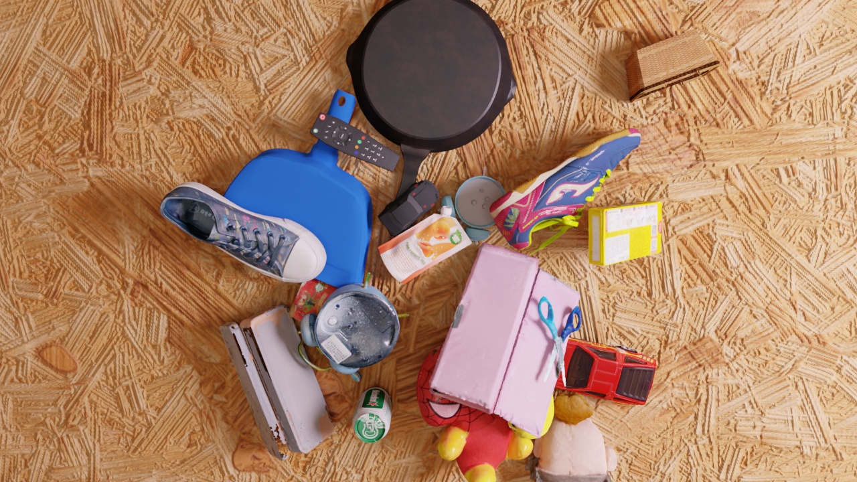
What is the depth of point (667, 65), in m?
0.82
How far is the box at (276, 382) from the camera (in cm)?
91.3
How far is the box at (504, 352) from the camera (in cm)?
84.8
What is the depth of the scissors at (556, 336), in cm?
86.1
